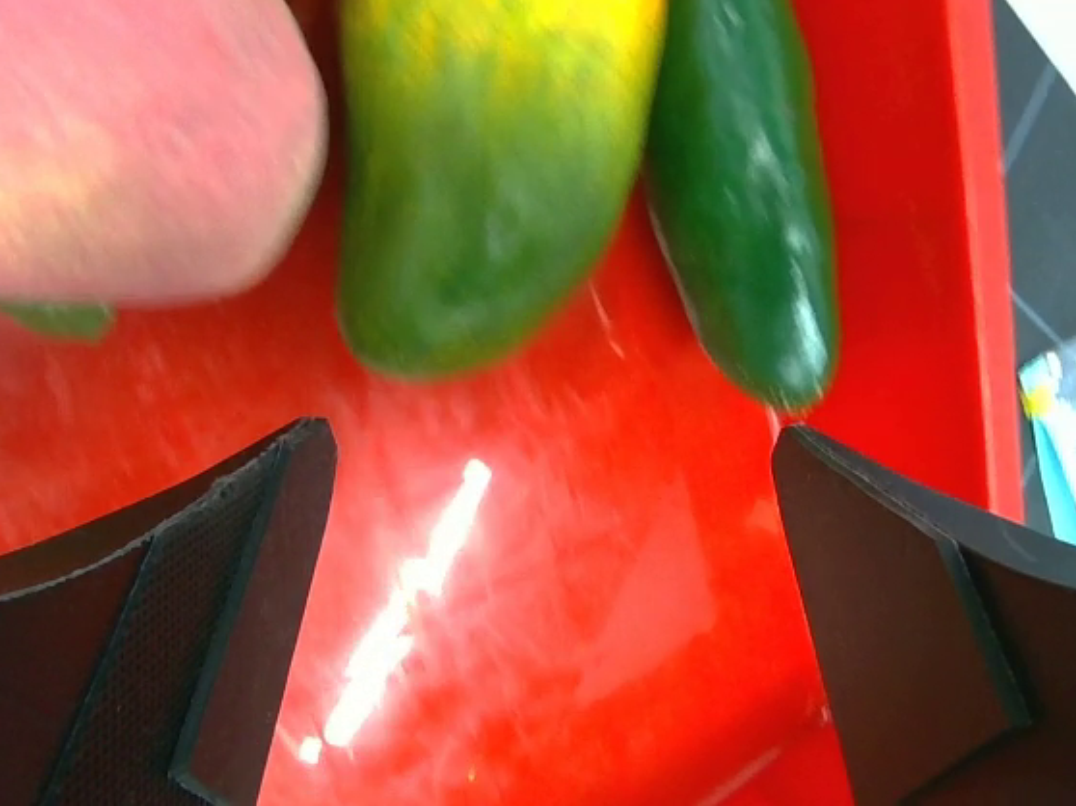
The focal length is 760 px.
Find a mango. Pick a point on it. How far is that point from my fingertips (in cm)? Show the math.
Where the fingertips would meet: pixel (553, 440), depth ≈ 14.9 cm
Mango: pixel (506, 0), depth ≈ 13.2 cm
Ahead = object depth − fingertip depth = 13.2 − 14.9 = -1.7 cm
Right of the fingertips ≈ -0.8 cm
Down from the fingertips ≈ -7.9 cm
Straight-line distance = √(ahead² + right² + down²) = √((-1.7)² + (-0.8)² + (-7.9)²) = 8.1 cm
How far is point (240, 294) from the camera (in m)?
0.174
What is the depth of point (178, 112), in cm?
10.4
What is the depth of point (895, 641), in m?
0.097
